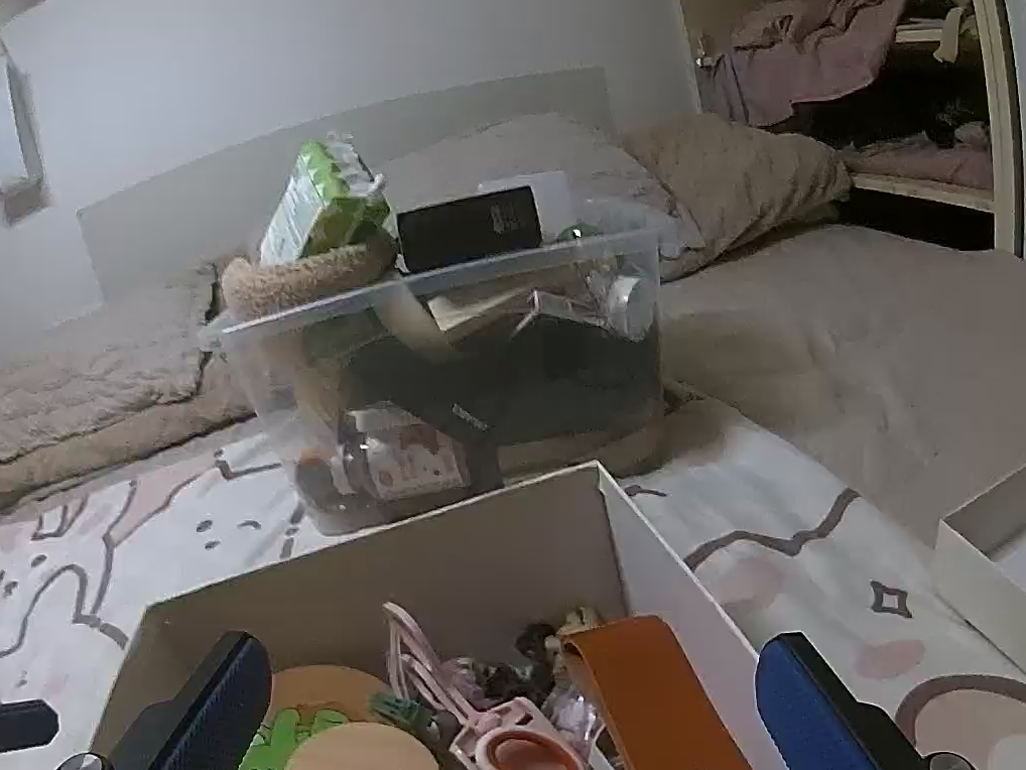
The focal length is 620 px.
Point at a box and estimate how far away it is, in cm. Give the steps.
Position in the image: (401, 396)
Edges: (266, 427), (659, 343)
Span in pixels = sqrt((659 - 266)^2 + (427 - 343)^2) = 402 px
Physical span ≈ 33.2 cm
Distance = focal length * physical span / span in pixels = 620 * 33.2 / 402 = 51.2 cm
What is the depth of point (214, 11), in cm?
88.4
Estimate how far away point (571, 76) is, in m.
1.151
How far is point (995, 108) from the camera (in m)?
0.551
